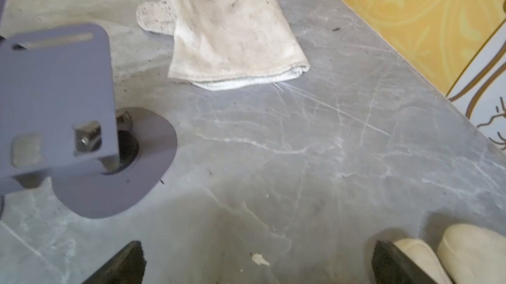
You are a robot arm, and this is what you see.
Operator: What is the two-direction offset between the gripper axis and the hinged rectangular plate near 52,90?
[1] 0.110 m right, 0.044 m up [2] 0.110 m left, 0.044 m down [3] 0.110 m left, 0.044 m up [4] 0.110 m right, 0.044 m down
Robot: [3]
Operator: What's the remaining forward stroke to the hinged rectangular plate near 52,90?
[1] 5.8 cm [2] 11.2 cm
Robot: [1]
